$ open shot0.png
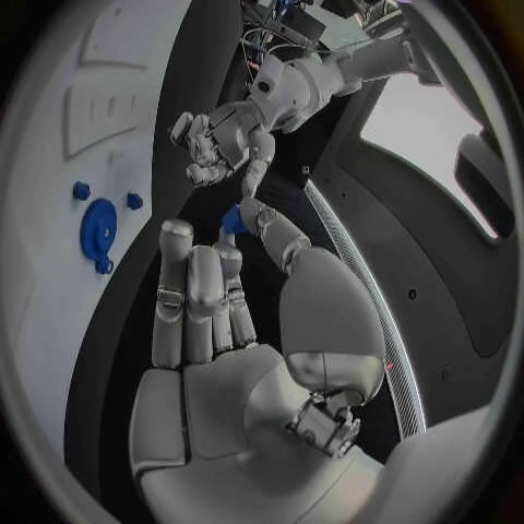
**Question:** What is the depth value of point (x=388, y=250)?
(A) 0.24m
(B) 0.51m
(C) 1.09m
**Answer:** C

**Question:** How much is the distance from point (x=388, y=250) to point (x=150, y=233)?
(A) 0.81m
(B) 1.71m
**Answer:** B

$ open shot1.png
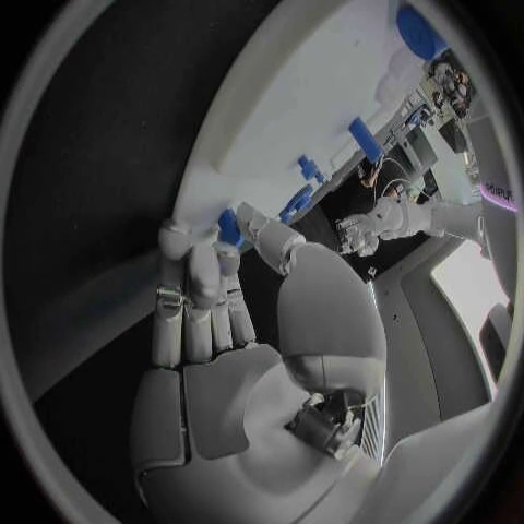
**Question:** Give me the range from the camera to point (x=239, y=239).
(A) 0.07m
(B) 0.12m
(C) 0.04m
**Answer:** B

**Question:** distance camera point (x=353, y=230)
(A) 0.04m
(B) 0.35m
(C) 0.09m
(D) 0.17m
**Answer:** B

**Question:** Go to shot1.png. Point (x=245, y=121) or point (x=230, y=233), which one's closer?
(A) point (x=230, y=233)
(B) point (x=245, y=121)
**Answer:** B

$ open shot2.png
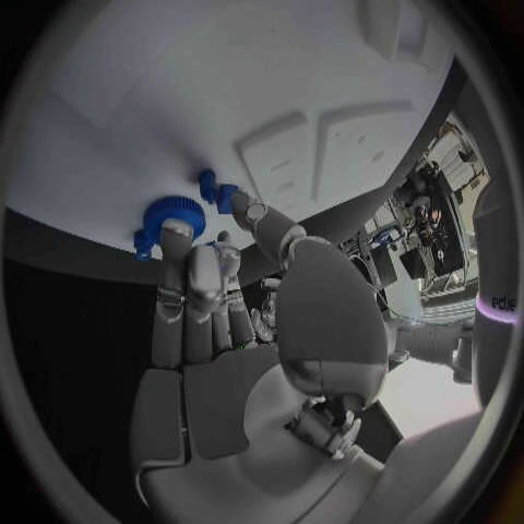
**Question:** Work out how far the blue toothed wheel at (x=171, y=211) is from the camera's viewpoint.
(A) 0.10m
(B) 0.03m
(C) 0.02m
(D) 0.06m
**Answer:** A

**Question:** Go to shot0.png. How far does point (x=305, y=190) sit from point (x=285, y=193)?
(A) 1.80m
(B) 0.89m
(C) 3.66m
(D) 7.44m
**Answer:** B

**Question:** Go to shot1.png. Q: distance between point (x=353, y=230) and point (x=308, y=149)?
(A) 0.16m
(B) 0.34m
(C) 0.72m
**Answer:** B

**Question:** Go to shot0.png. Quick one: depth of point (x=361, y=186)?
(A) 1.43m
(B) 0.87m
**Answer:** A

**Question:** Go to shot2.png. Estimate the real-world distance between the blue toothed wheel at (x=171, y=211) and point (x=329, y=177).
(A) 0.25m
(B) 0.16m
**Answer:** B

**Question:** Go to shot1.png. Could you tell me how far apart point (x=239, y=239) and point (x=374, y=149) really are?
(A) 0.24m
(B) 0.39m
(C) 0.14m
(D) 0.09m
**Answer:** C

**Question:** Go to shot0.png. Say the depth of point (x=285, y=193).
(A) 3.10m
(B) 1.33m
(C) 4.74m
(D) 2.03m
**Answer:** D

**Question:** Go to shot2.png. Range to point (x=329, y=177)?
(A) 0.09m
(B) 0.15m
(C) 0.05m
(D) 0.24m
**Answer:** B

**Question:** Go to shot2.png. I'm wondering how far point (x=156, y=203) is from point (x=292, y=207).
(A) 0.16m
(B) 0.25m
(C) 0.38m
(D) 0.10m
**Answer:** A

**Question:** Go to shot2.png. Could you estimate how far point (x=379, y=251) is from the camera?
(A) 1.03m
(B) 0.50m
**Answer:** A

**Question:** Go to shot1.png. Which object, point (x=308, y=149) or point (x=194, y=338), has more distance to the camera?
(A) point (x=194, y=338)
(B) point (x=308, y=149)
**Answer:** B

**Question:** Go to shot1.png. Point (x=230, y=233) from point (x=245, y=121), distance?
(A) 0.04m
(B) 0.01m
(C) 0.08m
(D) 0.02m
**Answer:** C

